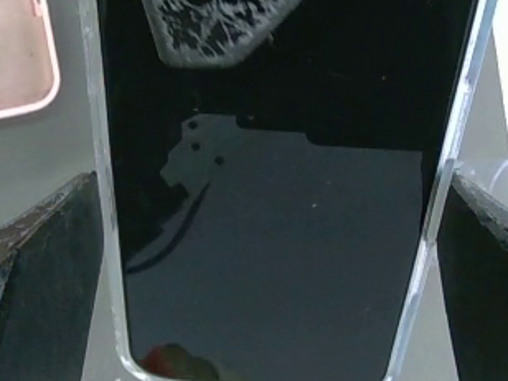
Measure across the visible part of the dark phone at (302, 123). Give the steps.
Physical size ≈ 6.8 cm
Edges: (109, 129), (447, 120)
Size in the image = √((447 − 109)² + (129 − 120)²) = 338 px
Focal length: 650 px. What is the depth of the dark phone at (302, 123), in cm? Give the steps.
Distance from the camera = focal length × physical size / size in the image = 650 × 6.8 / 338 = 13.1 cm
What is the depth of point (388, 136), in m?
0.130
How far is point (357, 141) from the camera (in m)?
0.131
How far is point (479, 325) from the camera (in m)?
0.115
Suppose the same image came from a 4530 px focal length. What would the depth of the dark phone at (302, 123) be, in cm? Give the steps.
Distance from the camera = focal length × physical size / size in the image = 4530 × 6.8 / 338 = 91.1 cm
